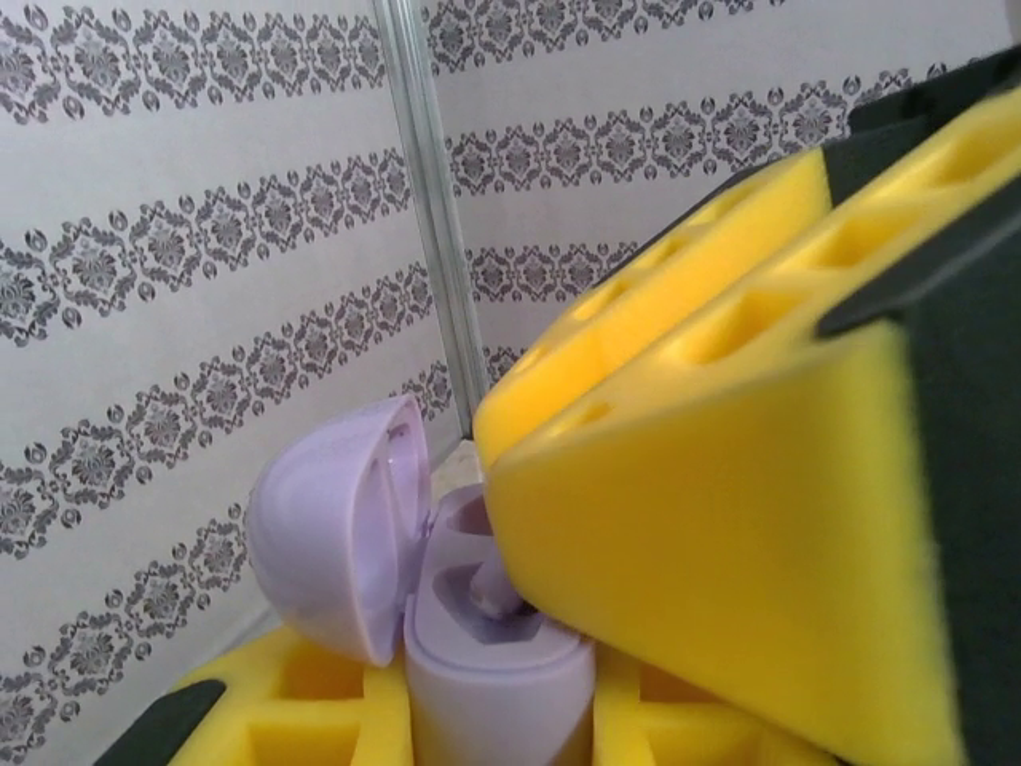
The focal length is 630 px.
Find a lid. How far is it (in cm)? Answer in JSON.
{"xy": [339, 509], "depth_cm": 6.1}
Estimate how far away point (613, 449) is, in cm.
5.1
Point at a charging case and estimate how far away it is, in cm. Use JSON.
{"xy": [476, 669], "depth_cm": 5.9}
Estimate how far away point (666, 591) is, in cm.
5.2
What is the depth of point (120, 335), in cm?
47.7
